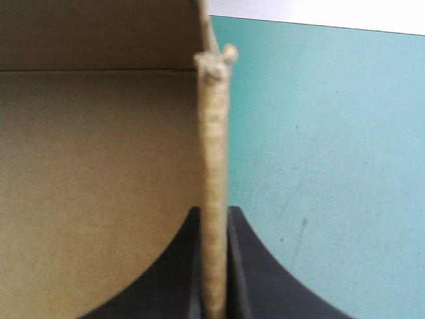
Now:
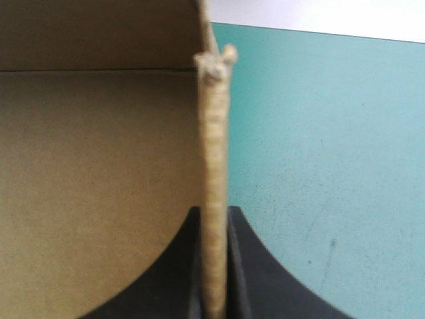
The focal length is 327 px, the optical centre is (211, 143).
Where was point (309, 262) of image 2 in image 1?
[282, 239]
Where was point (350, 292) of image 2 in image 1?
[319, 267]
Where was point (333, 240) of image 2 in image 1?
[305, 220]
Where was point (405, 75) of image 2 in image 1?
[378, 64]
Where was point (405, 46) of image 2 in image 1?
[380, 36]
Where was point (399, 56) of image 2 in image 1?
[374, 46]
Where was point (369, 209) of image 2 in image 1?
[339, 190]
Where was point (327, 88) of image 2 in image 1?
[304, 77]
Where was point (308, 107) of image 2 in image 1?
[286, 95]
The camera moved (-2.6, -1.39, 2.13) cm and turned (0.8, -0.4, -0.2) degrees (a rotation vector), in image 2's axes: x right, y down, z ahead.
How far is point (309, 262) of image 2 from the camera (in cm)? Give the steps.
In image 1: (282, 239)
Lens distortion: small
With the camera's turn undone = (282, 239) rotated by (-0.8, 0.4, 0.2) degrees = (284, 244)
Disparity in x = 284 - 309 = -25 px
Pixels from centre = 284 - 211 = 73 px
Depth = (focal length * move right - pixels from centre * move ahead) / disparity = (327 * (-2.6) - 73 * 2.13) / (-25) = (-850.2 - 155.49) / (-25) = -1005.69 / (-25) = 40.2 cm
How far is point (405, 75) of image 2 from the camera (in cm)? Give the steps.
In image 1: (378, 64)
Lens distortion: small
With the camera's turn undone = (378, 64) rotated by (-0.8, 0.4, 0.2) degrees = (381, 69)
Disparity in x = 381 - 405 = -24 px
Pixels from centre = 381 - 211 = 170 px
Depth = (focal length * move right - pixels from centre * move ahead) / disparity = (327 * (-2.6) - 170 * 2.13) / (-24) = (-850.2 - 362.1) / (-24) = -1212.3 / (-24) = 50.5 cm
